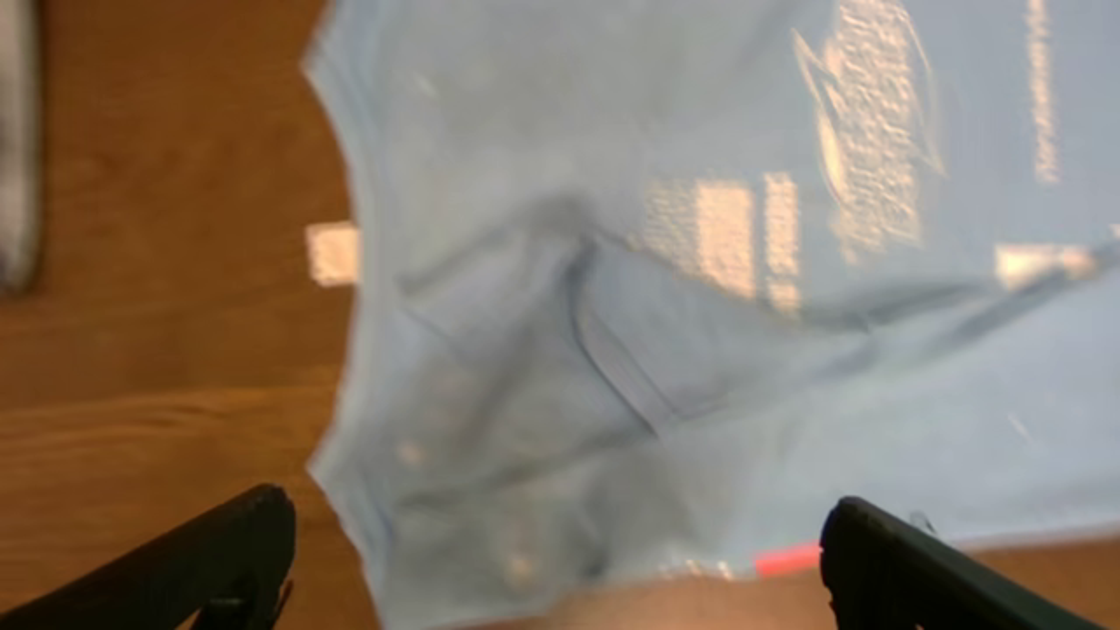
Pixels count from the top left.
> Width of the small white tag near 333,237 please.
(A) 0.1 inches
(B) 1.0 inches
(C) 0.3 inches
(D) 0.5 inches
B
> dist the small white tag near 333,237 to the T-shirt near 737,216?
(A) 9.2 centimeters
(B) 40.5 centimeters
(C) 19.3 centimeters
C
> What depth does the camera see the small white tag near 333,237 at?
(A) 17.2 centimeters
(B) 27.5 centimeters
B
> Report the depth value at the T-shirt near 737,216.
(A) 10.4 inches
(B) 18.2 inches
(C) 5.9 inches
A
